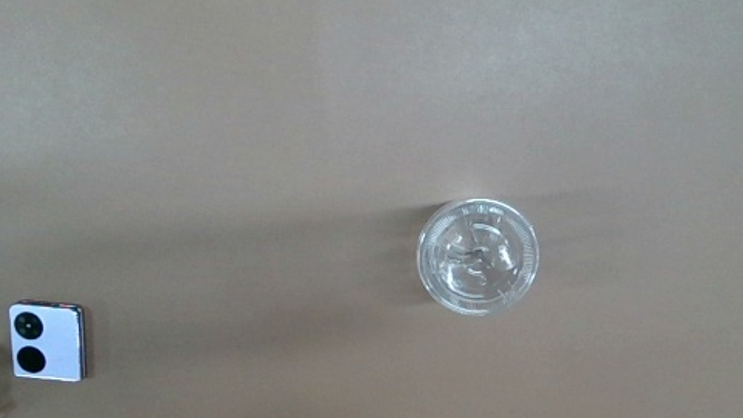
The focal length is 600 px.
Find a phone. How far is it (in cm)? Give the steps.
Location: (45, 327)
Opposite edges: (11, 340), (84, 340)
Apparent span = 84 - 11 = 73 px
Physical span ~ 7.9 cm
Depth = focal length * physical span / apparent span = 600 * 7.9 / 73 = 64.9 cm
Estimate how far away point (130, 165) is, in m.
0.609
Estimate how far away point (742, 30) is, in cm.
56.3
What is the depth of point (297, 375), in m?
0.660
